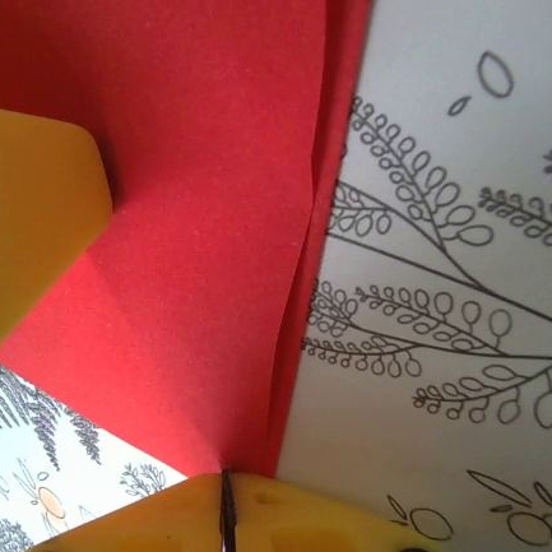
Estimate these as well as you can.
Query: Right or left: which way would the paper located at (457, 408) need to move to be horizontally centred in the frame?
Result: left
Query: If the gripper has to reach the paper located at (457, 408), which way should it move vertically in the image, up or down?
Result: up
